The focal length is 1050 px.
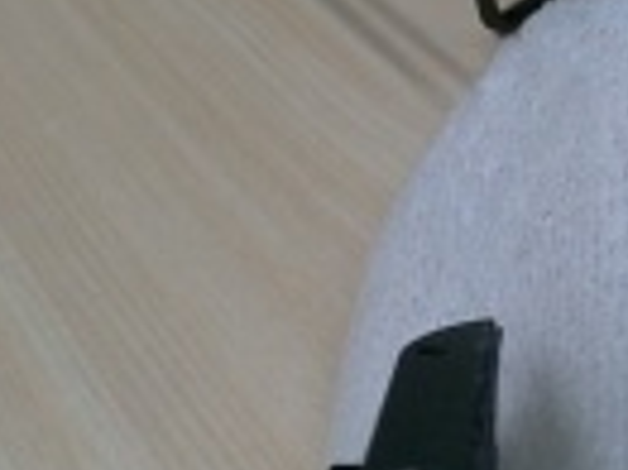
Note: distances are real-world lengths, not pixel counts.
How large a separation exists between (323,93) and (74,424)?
0.272 ft

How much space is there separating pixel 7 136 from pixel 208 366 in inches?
3.21

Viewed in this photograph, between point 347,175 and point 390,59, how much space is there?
30 mm

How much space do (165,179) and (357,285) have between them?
51 mm

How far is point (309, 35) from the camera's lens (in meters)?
0.24

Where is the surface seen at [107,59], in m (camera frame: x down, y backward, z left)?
(-0.038, -0.249, 0.044)

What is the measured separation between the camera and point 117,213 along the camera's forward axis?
22.1cm

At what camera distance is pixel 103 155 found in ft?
0.76

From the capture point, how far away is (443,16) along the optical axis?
8.96 inches

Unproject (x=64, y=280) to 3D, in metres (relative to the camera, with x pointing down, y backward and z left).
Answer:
(0.009, -0.215, 0.047)

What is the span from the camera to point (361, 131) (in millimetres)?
215

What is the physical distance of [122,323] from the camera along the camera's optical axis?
8.04 inches

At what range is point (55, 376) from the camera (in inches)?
7.94

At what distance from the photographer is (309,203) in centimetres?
20.8

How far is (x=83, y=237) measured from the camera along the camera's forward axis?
220 mm

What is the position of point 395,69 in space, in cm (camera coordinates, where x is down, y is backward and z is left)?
(-3.4, -22.3, -1.8)
